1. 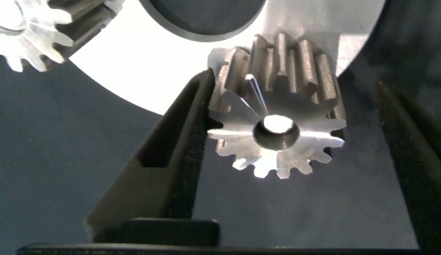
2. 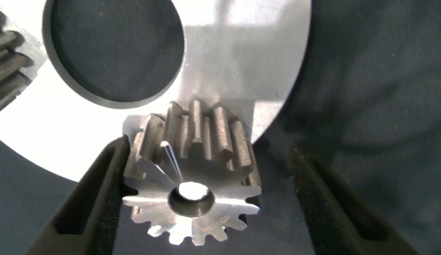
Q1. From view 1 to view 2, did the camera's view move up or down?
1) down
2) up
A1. 2

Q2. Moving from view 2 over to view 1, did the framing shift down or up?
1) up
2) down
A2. 2

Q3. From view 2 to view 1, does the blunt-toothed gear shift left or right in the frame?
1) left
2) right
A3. 2

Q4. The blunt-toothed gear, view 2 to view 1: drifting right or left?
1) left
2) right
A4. 2

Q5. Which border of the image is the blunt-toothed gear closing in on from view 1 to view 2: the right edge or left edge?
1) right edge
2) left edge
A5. 2

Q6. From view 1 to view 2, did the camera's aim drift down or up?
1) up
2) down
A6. 1

